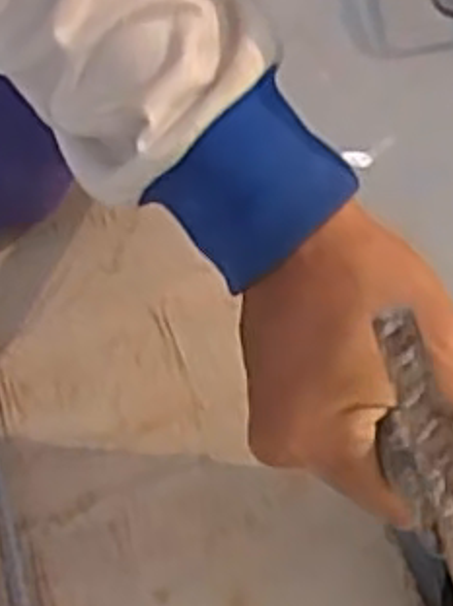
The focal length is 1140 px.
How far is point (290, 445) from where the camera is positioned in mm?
396

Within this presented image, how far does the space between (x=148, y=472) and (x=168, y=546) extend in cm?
5.0

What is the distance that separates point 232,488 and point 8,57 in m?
0.378

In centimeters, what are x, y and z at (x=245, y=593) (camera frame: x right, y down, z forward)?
(1.2, 17.5, 68.5)

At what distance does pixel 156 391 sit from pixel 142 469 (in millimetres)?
60

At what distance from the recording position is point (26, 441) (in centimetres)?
73.6

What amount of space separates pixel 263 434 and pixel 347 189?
0.306 ft

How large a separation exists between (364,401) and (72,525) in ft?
1.196

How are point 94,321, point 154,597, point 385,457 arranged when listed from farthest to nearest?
1. point 94,321
2. point 154,597
3. point 385,457

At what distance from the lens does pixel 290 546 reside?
2.304 ft

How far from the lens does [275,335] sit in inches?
15.95

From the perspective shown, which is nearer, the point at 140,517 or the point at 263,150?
the point at 263,150

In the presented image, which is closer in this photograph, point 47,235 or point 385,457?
point 385,457

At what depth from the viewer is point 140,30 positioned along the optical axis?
0.401 metres

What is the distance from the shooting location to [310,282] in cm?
40.0

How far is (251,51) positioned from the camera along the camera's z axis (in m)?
0.407

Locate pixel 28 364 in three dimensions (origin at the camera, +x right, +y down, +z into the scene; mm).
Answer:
(-135, 42, 772)

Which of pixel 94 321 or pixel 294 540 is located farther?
pixel 94 321

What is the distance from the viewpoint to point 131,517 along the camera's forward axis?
0.707m

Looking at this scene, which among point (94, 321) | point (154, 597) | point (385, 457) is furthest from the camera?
point (94, 321)

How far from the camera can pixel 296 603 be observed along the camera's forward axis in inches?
26.84

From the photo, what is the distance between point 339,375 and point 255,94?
4.08 inches

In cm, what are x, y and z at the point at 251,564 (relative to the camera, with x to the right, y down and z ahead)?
(1.5, 16.0, 69.5)
